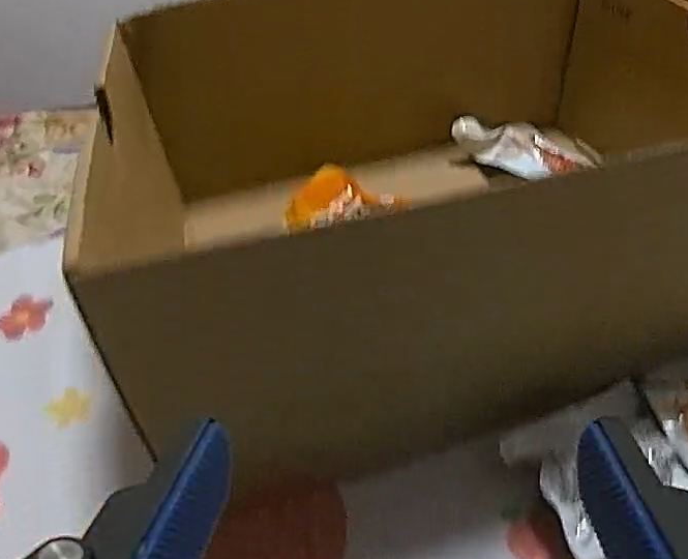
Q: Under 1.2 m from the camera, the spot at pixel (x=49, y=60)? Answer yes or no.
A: no
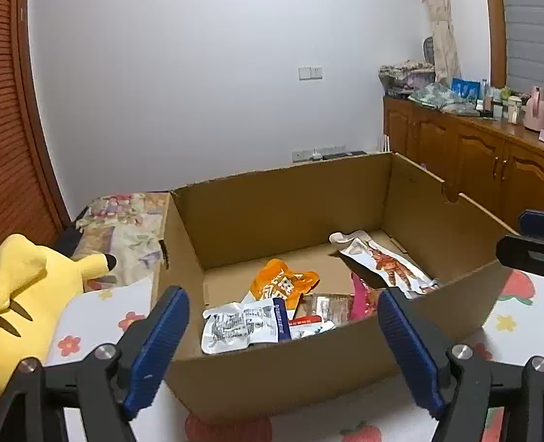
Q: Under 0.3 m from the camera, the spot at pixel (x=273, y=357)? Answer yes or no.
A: yes
